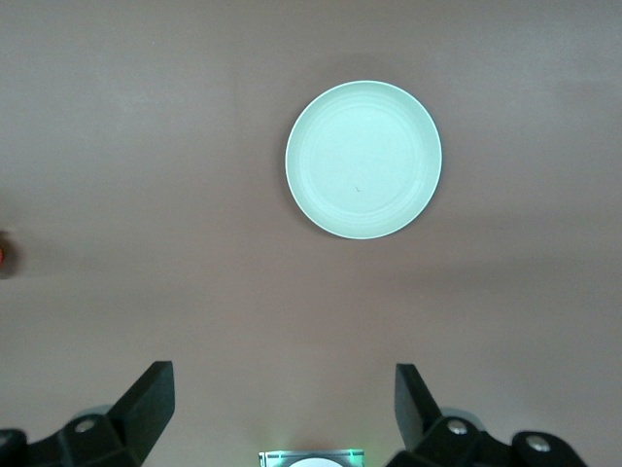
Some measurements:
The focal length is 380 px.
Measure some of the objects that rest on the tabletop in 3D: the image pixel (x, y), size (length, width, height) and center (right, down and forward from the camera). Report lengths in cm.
- light green plate: [363, 158]; [21.9, 21.7, 1.9]; [7.8, -10.4, 55.5] cm

